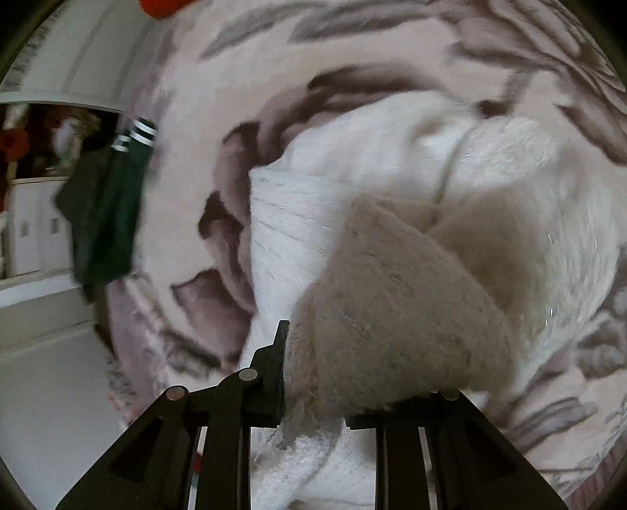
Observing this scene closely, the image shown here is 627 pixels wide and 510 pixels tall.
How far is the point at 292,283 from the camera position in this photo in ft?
0.485

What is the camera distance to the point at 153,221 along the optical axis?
0.905ft

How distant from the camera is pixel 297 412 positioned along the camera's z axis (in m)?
0.074

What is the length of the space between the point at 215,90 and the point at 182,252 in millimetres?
197

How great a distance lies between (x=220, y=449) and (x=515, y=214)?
164mm

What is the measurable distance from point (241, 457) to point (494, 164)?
0.547ft

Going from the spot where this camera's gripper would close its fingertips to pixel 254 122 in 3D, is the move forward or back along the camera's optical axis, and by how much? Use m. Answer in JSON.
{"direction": "forward", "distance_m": 0.062}

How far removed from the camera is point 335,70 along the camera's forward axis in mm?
156

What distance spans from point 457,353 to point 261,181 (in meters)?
0.149

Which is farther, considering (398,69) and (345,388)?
(398,69)

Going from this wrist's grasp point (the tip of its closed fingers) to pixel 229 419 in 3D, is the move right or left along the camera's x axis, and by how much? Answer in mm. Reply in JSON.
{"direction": "left", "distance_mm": 25}

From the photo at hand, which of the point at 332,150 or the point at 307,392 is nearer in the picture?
the point at 307,392

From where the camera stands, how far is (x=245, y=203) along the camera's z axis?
207 millimetres

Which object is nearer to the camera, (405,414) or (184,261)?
(405,414)

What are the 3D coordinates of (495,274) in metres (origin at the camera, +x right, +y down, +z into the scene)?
(0.098, 0.003, 0.104)

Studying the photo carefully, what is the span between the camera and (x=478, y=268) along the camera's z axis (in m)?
0.107

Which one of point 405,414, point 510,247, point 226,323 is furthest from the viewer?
point 226,323

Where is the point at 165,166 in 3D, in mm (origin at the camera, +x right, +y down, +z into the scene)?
(-195, -133, 253)

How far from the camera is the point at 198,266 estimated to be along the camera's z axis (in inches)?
9.48

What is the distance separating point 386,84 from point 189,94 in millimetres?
249

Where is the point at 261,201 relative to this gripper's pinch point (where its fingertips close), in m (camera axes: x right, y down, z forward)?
(-0.037, -0.081, 0.026)

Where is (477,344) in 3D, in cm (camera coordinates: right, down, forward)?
(6.0, 2.8, 7.1)

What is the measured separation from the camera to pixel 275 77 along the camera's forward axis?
177 millimetres

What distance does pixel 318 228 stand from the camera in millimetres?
136

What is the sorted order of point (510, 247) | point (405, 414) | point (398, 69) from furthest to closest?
1. point (398, 69)
2. point (510, 247)
3. point (405, 414)

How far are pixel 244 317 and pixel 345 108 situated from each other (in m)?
0.207

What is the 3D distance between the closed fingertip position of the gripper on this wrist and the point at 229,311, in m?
0.135
